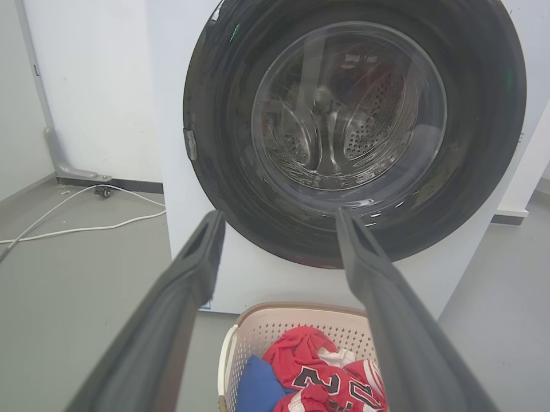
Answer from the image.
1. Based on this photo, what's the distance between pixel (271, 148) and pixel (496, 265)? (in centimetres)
~92.9 cm
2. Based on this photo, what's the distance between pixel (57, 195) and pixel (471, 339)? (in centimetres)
~147.4 cm
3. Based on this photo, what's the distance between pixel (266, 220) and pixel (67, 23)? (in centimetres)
~99.1 cm
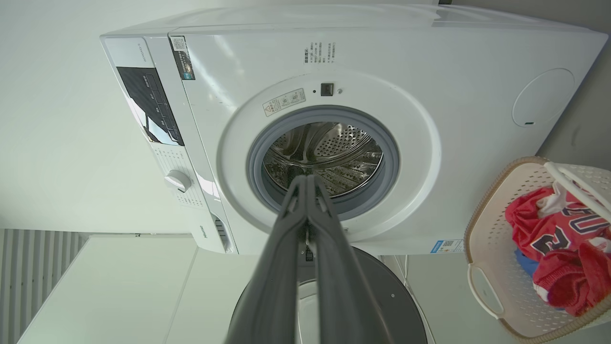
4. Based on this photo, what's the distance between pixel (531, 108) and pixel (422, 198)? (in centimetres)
~26.5 cm
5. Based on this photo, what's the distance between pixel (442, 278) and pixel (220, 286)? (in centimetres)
~105.9 cm
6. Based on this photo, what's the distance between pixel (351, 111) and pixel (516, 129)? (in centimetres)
~32.3 cm
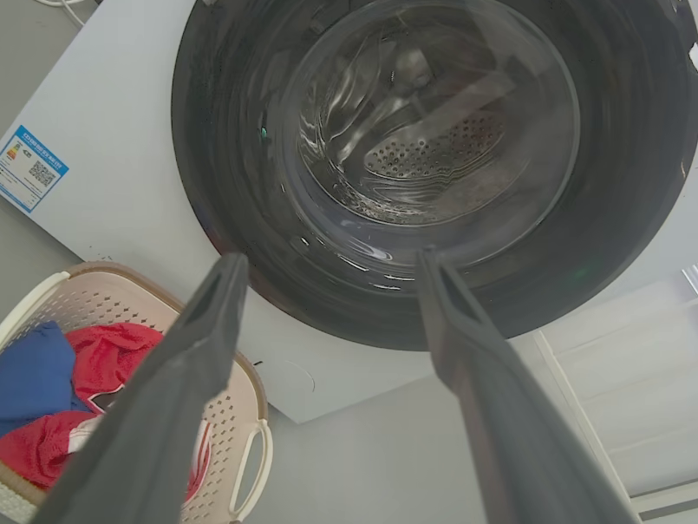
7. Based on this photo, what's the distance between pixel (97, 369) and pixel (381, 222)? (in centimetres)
~36.5 cm
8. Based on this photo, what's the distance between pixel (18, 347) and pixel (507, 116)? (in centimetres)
~56.8 cm
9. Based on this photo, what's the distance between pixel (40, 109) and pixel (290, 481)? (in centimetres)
~64.6 cm
